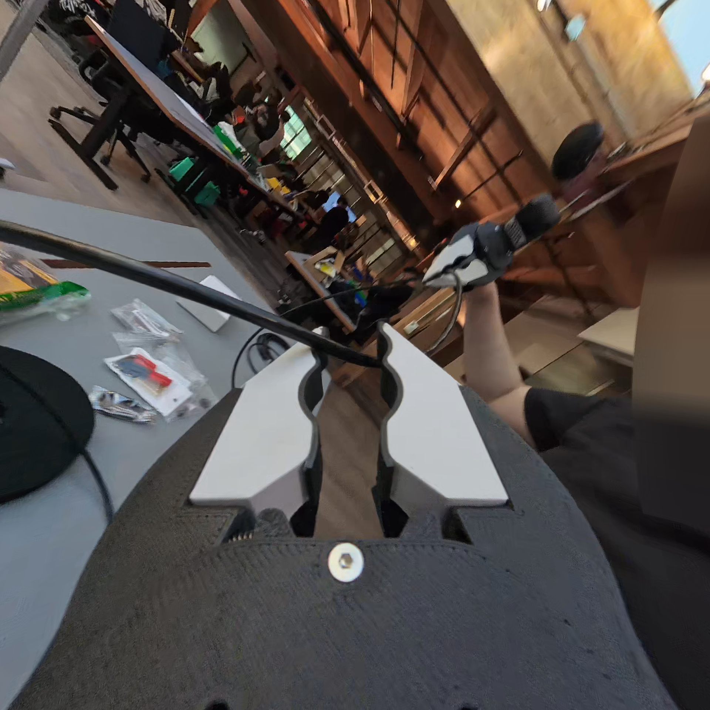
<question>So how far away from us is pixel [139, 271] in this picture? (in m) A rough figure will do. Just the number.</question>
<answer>0.1</answer>
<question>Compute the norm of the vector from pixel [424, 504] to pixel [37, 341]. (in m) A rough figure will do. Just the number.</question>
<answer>0.6</answer>
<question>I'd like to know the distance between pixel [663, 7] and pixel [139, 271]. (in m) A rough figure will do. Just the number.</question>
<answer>4.4</answer>
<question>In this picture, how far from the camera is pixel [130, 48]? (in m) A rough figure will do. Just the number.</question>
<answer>2.2</answer>
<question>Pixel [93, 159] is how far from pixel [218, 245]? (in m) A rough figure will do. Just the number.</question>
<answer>1.2</answer>
